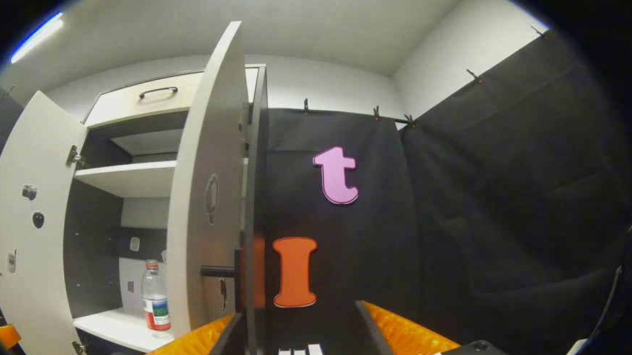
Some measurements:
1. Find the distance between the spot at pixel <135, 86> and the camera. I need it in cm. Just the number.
46.7
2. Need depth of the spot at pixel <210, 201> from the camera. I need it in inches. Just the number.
7.8
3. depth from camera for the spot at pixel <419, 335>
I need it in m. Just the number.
0.081
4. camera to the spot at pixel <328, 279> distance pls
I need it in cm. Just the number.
74.9
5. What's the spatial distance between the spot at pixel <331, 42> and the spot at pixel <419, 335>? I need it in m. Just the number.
2.059
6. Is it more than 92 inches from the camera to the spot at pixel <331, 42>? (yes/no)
No.
